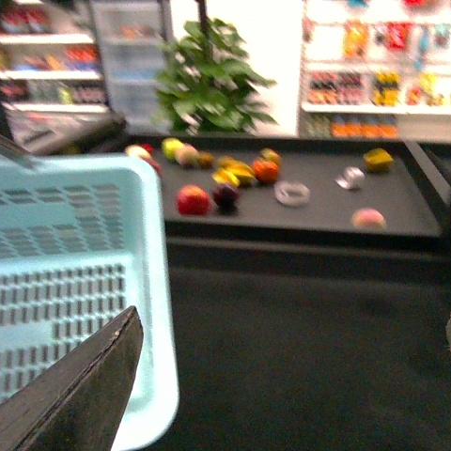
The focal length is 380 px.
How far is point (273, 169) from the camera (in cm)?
125.8
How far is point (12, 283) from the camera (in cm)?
48.2
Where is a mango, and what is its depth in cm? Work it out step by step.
Location: (368, 218)
Endpoints: (351, 218), (383, 218)
Size in pixels = 383 - 351 = 32 px
Physical size ≈ 8.0 cm
Distance = focal length * physical size / size in pixels = 380 * 8.0 / 32 = 95.0 cm
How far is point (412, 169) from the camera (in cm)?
128.5
